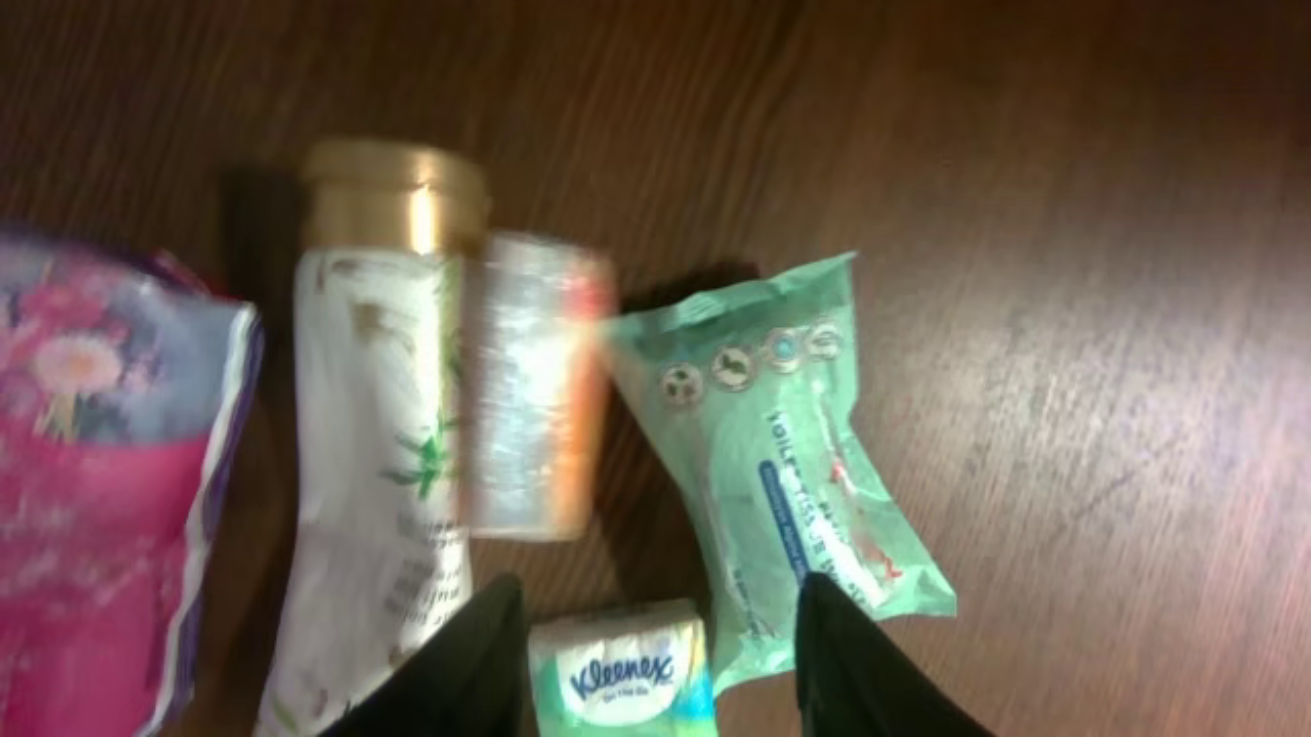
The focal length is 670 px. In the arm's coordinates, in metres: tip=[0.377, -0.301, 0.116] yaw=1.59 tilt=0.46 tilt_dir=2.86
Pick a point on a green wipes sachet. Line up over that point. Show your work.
Green wipes sachet: pixel (730, 361)
Spot straight below the gripper: (595, 475)
Offset right in the picture ~ 0.034 m
Offset up in the picture ~ 0.037 m
Picture right, in the arm's axes = (cos(yaw), sin(yaw)) = (cos(1.59), sin(1.59)) = (-0.019, 1.000)
Picture up, in the arm's axes = (-sin(yaw), cos(yaw)) = (-1.000, -0.019)
Move = offset right * picture right + offset up * picture up = 0.034 * (-0.019, 1.000) + 0.037 * (-1.000, -0.019) = (-0.038, 0.033) m
Target = tip + move = (0.377, -0.301) + (-0.038, 0.033) = (0.339, -0.268) m
Length of the move = sqrt((-0.038)**2 + 0.033**2) = 0.050 m
Lined up to begin with (within 0.02 m)? 0.050 >= 0.02, so no
